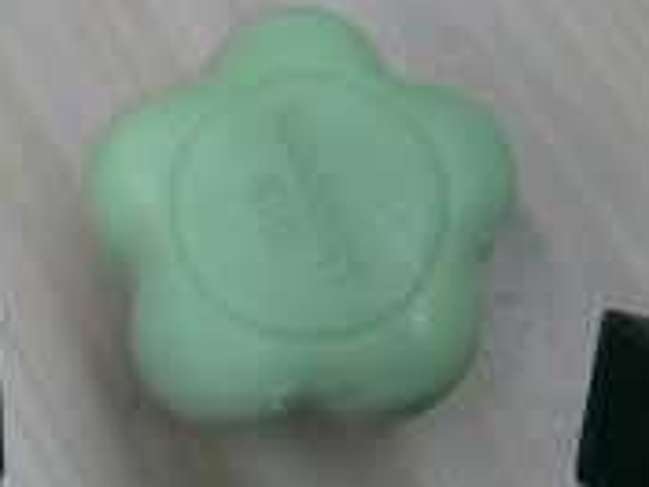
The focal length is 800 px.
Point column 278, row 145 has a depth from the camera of 113 millimeters.
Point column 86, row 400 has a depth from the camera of 136 millimeters.
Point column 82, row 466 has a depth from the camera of 133 millimeters.
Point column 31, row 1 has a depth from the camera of 147 millimeters.
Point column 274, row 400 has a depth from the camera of 109 millimeters.
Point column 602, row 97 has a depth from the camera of 161 millimeters.
